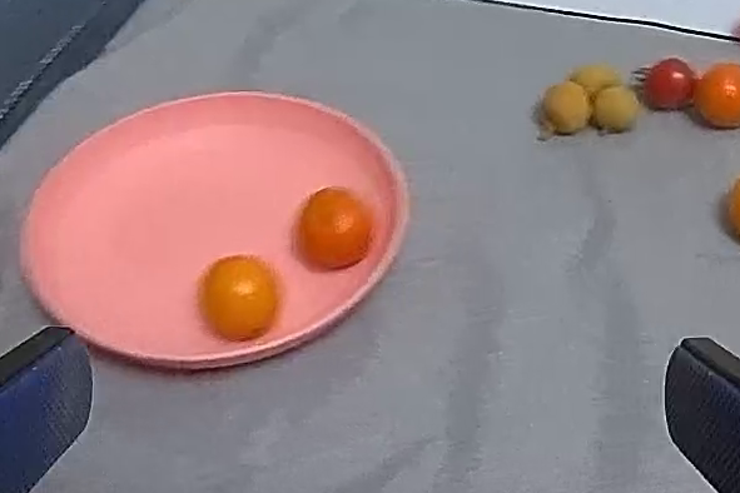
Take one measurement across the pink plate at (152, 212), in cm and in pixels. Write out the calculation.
Real size ≈ 19.9 cm
Edge pixels: (23, 278), (404, 183)
Size in pixels = √((404 − 23)² + (278 − 183)²) = 393 px
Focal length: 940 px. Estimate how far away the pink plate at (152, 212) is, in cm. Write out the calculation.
Depth = focal length × real size / size in pixels = 940 × 19.9 / 393 = 47.6 cm
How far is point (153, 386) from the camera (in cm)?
41.2
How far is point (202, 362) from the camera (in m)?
0.41
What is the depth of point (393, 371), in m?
0.42
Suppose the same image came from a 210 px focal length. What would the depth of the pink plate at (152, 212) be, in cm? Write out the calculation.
Depth = focal length × real size / size in pixels = 210 × 19.9 / 393 = 10.6 cm
